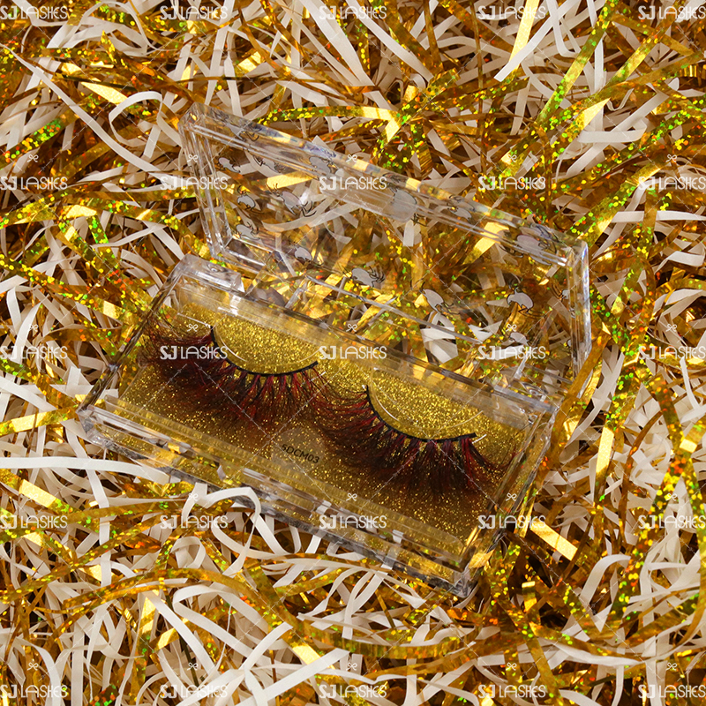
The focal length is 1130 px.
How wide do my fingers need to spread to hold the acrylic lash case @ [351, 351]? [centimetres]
~10.4 centimetres
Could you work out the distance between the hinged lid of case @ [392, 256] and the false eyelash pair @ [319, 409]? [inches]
~1.7 inches
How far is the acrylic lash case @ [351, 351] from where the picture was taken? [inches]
~11.7 inches
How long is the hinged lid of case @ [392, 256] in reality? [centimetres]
~11.2 centimetres
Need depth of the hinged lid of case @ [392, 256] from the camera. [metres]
~0.285 metres
